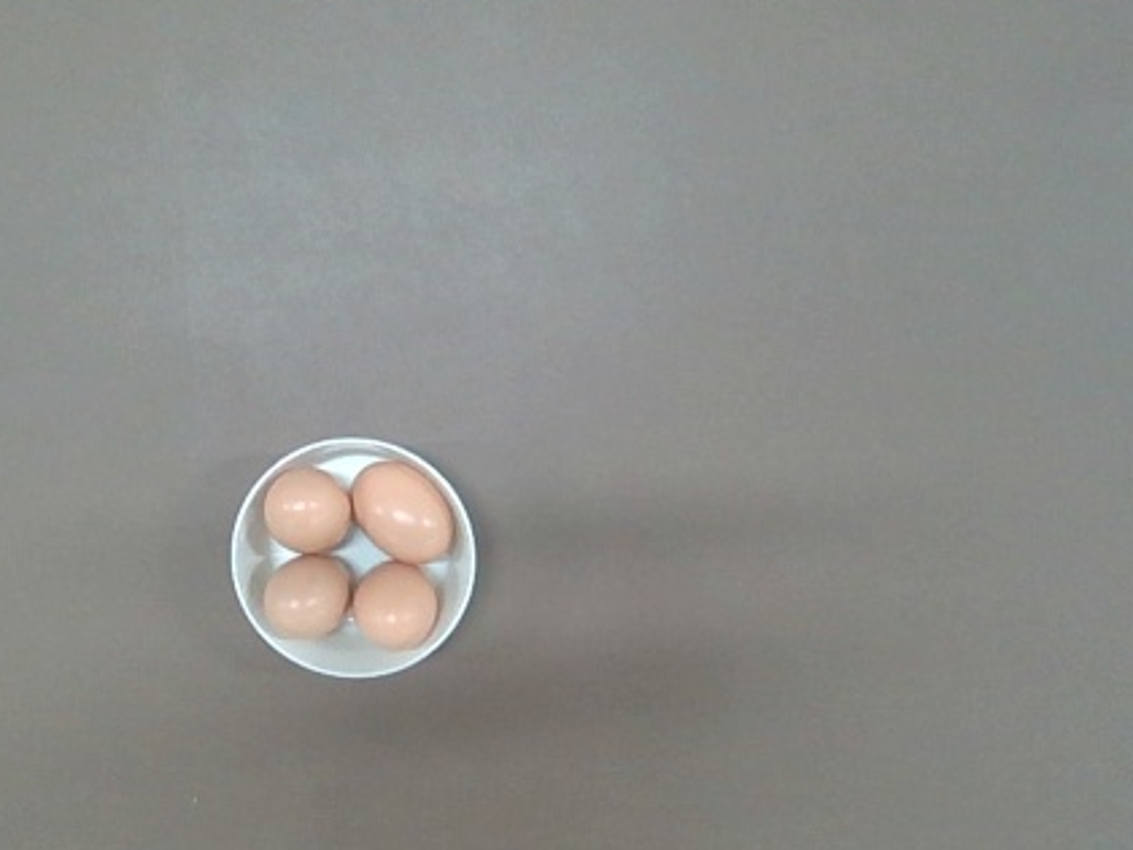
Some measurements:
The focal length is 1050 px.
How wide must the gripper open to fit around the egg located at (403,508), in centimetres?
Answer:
I'd put it at 4.0 centimetres.
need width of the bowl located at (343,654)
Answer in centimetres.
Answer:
The bowl located at (343,654): about 12.0 centimetres.
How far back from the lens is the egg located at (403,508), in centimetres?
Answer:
50.5 centimetres, roughly.
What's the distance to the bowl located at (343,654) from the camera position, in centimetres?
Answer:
The camera is 52.4 centimetres from the bowl located at (343,654).
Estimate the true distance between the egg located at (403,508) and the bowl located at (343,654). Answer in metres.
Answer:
Close to 0.081 metres.
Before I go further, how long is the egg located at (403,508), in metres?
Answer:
0.057 metres or so.
